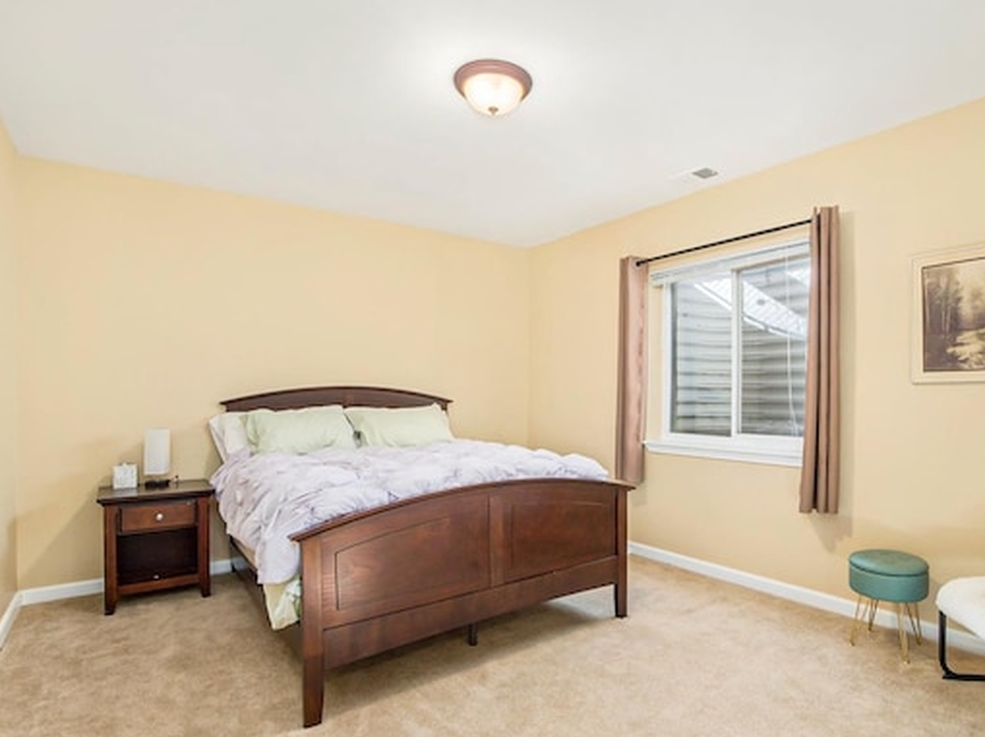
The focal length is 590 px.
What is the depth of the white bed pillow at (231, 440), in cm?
366.0
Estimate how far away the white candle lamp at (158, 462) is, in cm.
344.5
